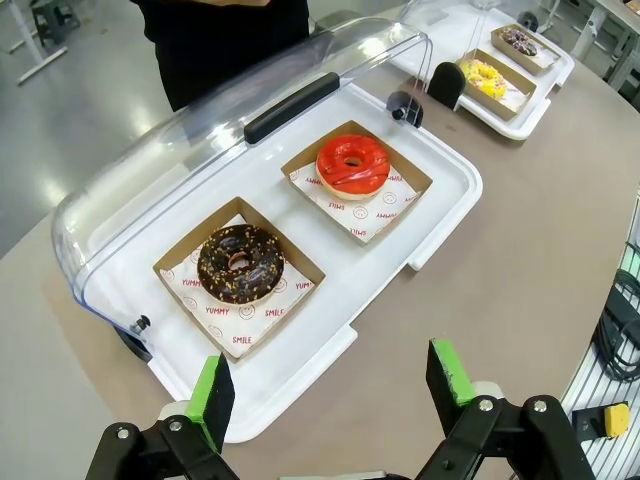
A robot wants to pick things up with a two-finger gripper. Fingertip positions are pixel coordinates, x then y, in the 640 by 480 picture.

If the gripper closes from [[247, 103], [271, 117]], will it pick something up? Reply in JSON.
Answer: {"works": false, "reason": "misses"}

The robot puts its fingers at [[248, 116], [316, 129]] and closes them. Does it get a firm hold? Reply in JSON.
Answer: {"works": true}

